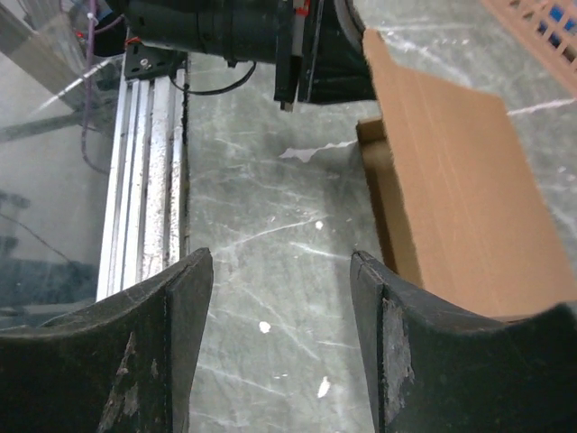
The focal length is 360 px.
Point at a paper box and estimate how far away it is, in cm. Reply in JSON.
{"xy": [451, 180], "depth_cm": 23.4}
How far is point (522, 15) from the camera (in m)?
0.359
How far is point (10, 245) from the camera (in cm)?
40.0
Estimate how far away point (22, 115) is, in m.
0.479
